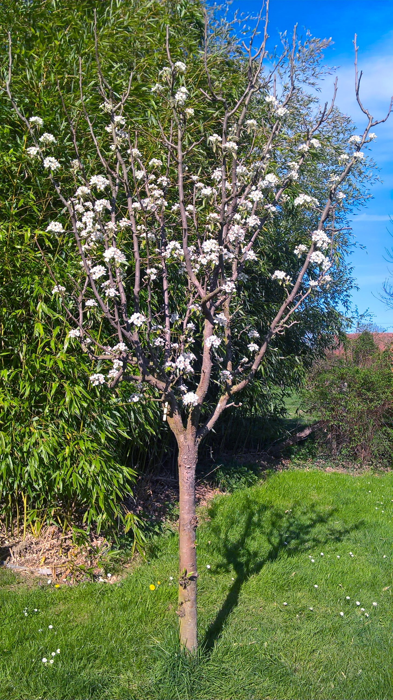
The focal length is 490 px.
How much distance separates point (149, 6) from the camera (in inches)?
159

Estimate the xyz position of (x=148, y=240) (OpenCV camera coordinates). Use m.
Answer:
(-0.22, -0.51, 2.26)

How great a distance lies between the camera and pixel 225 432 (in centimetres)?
561

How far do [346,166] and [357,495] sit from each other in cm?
358

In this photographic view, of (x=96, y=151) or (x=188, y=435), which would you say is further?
(x=96, y=151)

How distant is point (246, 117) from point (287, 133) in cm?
97

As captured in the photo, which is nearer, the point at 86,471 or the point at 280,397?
the point at 86,471

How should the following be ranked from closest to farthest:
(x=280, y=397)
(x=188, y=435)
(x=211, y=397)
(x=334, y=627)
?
(x=188, y=435), (x=334, y=627), (x=211, y=397), (x=280, y=397)

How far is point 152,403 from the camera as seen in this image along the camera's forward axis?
345 cm

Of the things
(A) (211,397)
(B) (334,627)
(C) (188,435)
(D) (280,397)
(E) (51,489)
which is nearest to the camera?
(C) (188,435)

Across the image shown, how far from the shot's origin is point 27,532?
3.33m

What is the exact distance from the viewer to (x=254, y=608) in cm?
278

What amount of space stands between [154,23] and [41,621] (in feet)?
14.4

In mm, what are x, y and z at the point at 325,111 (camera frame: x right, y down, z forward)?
(594, -1102, 2246)

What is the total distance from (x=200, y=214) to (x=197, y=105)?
0.86 m

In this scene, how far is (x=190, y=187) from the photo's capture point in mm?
3797

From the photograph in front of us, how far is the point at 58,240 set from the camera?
11.0 ft

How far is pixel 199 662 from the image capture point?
2.15 metres

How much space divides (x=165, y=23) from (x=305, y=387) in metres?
4.67

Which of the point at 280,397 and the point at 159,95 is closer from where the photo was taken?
the point at 159,95

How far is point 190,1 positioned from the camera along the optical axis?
169 inches

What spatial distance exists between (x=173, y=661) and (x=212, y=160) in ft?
11.0

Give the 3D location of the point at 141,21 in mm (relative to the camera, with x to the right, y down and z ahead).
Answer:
(-450, -2680, 3965)
